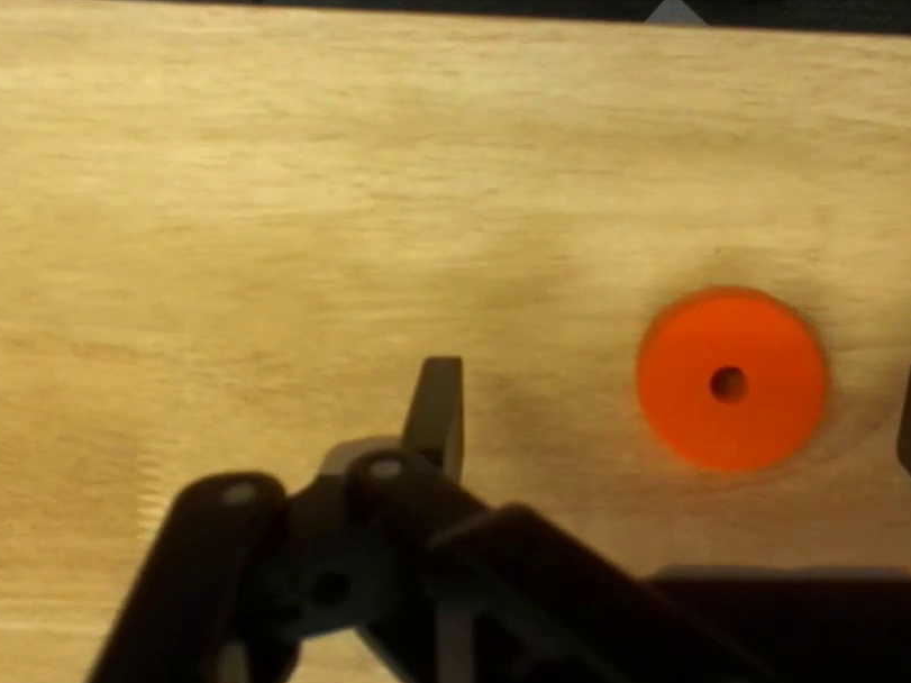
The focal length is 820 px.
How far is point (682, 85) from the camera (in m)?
0.166
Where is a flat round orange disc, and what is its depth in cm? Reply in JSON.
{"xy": [730, 422], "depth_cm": 16.5}
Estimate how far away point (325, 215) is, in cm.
17.7
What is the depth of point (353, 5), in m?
0.927
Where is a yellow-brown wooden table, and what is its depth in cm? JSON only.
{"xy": [175, 220], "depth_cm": 18.0}
